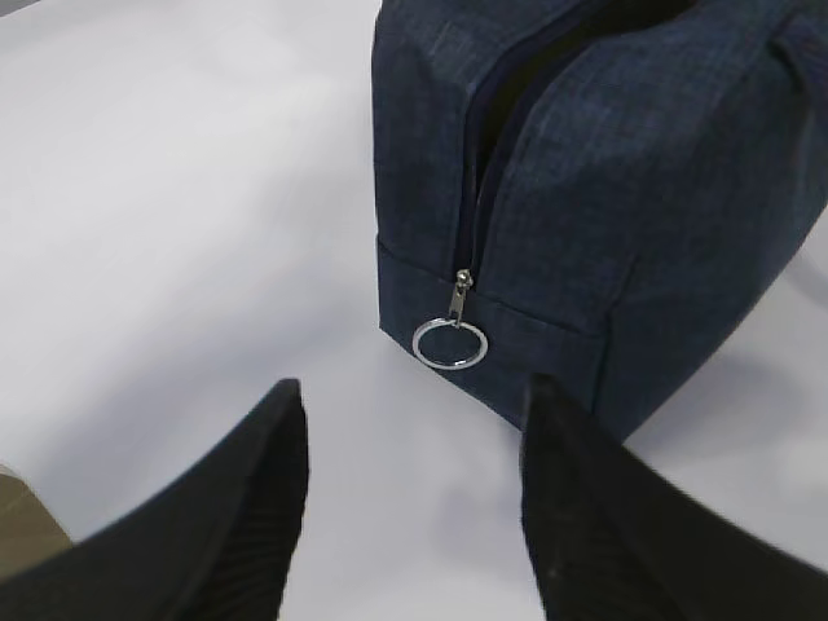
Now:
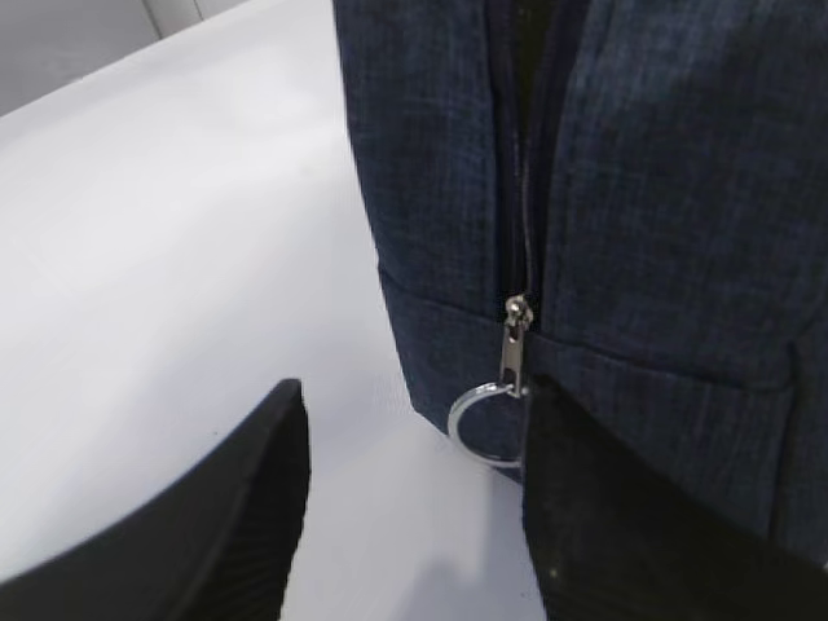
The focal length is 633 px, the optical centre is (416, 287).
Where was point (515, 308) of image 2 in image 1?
[462, 277]
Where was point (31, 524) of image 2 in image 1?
[97, 387]
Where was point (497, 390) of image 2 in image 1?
[445, 322]
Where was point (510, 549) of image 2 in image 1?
[440, 421]
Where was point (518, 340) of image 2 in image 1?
[462, 295]
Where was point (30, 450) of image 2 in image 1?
[86, 334]
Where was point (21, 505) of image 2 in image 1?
[86, 373]
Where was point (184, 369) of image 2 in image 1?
[205, 283]
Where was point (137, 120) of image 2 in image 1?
[136, 48]
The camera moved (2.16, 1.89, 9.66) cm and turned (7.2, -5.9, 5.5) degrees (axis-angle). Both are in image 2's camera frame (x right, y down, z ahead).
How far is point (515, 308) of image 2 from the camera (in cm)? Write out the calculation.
Match in image 1: (462, 277)
Lens distortion: small
Corrected for the turn = (462, 277) rotated by (-7.2, 5.9, -5.5) degrees = (531, 350)
Shift in y = 350 − 308 = 42 px
Pixels from centre = 350 − 287 = 63 px
Depth = (focal length × move down − pixels from centre × move ahead) ÷ shift = (633 × 1.89 − 63 × 9.66) ÷ 42 = (1196.37 − 608.58) ÷ 42 = 587.79 ÷ 42 = 14.0 cm
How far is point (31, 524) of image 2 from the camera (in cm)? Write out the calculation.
Match in image 1: (97, 387)
Lens distortion: small
Corrected for the turn = (97, 387) rotated by (-7.2, 5.9, -5.5) degrees = (181, 491)
Shift in x = 181 − 31 = 150 px
Pixels from centre = 181 − 416 = -235 px
Depth = (focal length × move right − pixels from centre × move ahead) ÷ shift = (633 × 2.16 − (-235) × 9.66) ÷ 150 = (1367.28 − (-2270.1)) ÷ 150 = 3637.38 ÷ 150 = 24.2 cm
